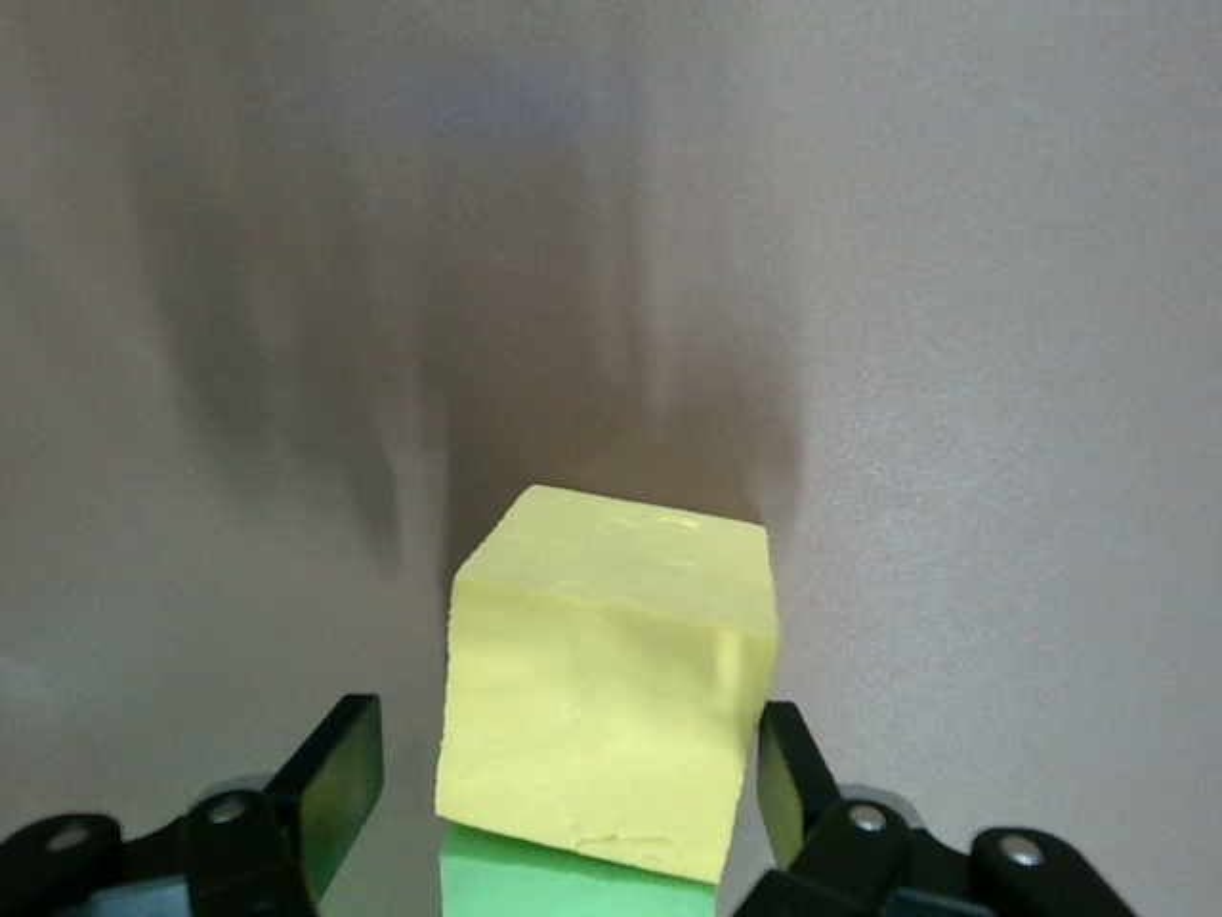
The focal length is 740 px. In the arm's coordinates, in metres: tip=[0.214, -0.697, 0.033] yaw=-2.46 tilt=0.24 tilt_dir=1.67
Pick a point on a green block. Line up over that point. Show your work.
Green block: pixel (564, 881)
Spot straight below the gripper: (570, 746)
Error right in the picture ~ 0.003 m
Error up in the picture ~ -0.014 m
Picture right, in the arm's axes = (cos(yaw), sin(yaw)) = (cos(-2.46), sin(-2.46)) = (-0.777, -0.630)
Picture up, in the arm's axes = (-sin(yaw), cos(yaw)) = (0.630, -0.777)
Move = error right * picture right + error up * picture up = 0.003 * (-0.777, -0.630) + (-0.014) * (0.630, -0.777) = (-0.011, 0.009) m
Target = tip + move = (0.214, -0.697) + (-0.011, 0.009) = (0.203, -0.688) m
Length of the move = sqrt((-0.011)**2 + 0.009**2) = 0.014 m
Lined up to begin with (within 0.02 m)? 0.014 < 0.02, so yes
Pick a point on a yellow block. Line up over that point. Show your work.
Yellow block: pixel (611, 698)
Spot straight below the gripper: (570, 746)
Error right in the picture ~ 0.012 m
Error up in the picture ~ 0.025 m
Picture right, in the arm's axes = (cos(yaw), sin(yaw)) = (cos(-2.46), sin(-2.46)) = (-0.777, -0.630)
Picture up, in the arm's axes = (-sin(yaw), cos(yaw)) = (0.630, -0.777)
Move = error right * picture right + error up * picture up = 0.012 * (-0.777, -0.630) + 0.025 * (0.630, -0.777) = (0.006, -0.027) m
Target = tip + move = (0.214, -0.697) + (0.006, -0.027) = (0.220, -0.724) m
Length of the move = sqrt(0.006**2 + (-0.027)**2) = 0.028 m
Lined up to begin with (within 0.02 m)? 0.028 >= 0.02, so no
